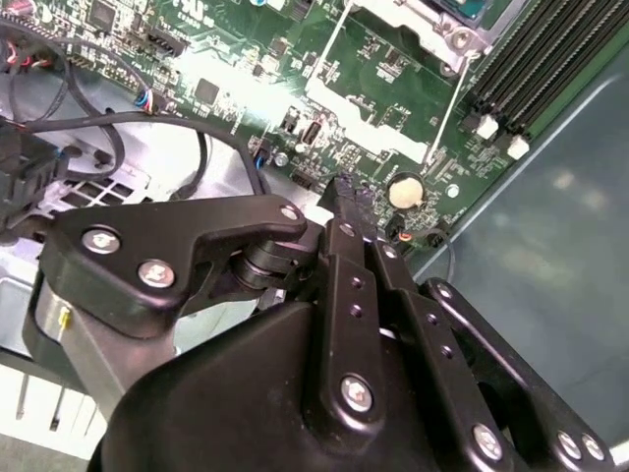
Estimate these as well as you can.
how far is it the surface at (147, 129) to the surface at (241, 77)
Roughly 7.2cm.
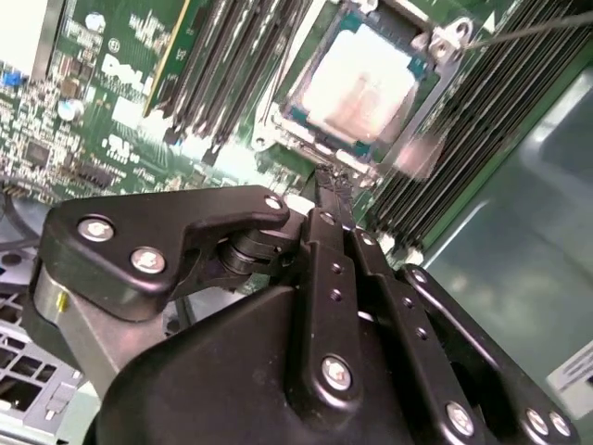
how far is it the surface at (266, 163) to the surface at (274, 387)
Roughly 15.0cm.
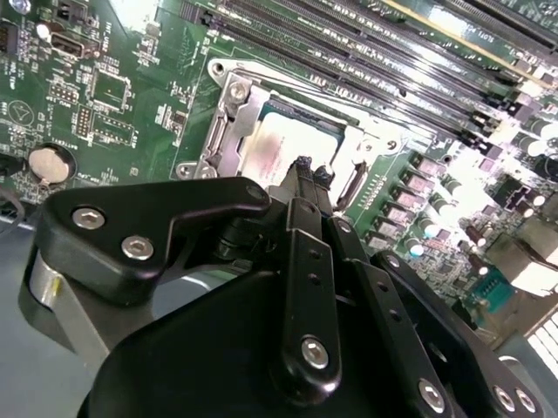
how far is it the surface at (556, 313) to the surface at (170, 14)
Roughly 24.6cm.
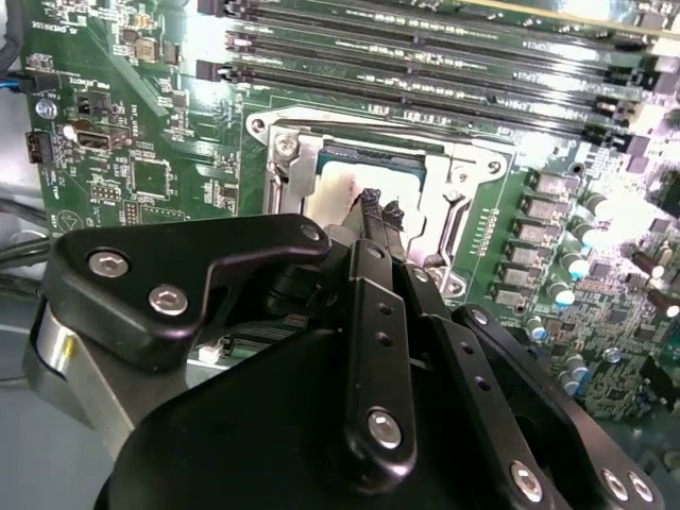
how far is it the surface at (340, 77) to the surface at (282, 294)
Roughly 8.9cm.
